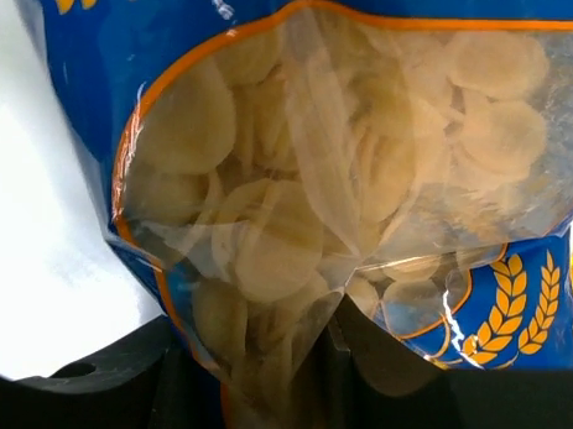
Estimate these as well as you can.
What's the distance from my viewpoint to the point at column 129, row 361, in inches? 3.1in
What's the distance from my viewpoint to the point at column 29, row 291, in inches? 5.8in
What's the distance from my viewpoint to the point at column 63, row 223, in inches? 5.5in
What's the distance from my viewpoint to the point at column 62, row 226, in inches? 5.6in
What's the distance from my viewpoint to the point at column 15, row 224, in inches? 5.4in
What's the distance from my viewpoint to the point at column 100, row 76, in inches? 3.0in
